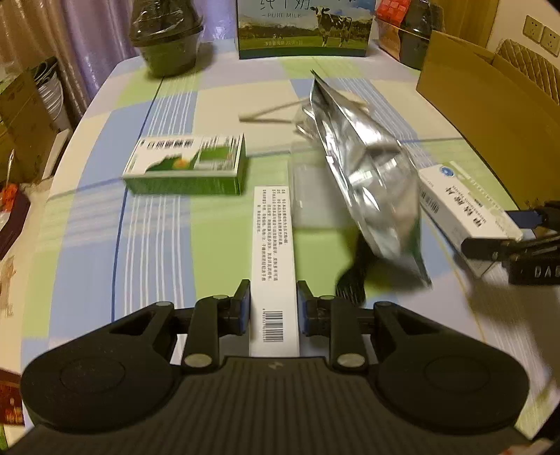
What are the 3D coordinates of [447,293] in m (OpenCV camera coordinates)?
(0.144, 0.059, 0.180)

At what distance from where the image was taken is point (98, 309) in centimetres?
16.8

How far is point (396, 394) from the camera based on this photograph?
4.5 centimetres

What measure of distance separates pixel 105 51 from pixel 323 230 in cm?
147.5

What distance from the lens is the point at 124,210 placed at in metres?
0.225

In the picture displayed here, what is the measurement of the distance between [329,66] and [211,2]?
1.043 m

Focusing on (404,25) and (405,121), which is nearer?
(405,121)

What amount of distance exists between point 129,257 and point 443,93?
0.481 meters

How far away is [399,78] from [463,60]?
0.168m

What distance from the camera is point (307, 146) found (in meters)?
0.279

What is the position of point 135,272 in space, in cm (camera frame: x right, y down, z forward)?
(-11.5, 4.0, 19.0)

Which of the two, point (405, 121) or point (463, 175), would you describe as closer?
point (463, 175)

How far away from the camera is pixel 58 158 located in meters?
0.806

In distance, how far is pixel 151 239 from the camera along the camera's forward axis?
0.683ft

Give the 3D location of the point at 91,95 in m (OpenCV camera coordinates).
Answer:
(-1.042, -0.723, 1.079)

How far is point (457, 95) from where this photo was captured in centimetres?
29.3

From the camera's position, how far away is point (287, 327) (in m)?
0.126

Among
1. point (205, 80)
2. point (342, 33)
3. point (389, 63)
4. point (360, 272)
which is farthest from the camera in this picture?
point (389, 63)

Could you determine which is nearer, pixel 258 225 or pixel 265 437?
pixel 265 437

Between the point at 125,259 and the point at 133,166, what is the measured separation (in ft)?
0.287

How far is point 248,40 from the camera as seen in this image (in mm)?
390

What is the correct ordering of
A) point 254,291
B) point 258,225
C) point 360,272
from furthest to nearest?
point 360,272, point 258,225, point 254,291

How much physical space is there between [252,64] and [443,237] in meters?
0.411
